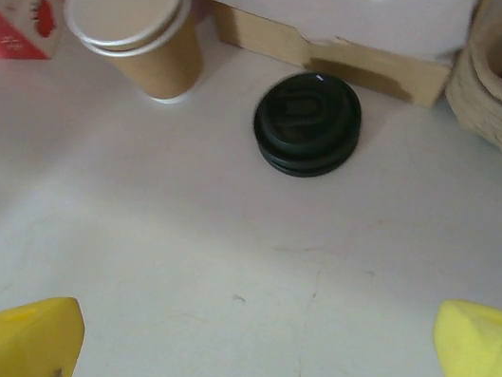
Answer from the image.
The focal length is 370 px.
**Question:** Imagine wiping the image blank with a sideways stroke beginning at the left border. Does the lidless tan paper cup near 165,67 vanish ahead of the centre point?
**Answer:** Yes.

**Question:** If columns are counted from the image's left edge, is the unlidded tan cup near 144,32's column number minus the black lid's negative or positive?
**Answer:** Negative.

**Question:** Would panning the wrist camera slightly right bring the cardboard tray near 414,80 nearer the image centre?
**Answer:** Yes.

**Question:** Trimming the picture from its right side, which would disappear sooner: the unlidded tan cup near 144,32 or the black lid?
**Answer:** The black lid.

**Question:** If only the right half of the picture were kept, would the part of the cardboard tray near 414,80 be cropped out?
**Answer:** No.

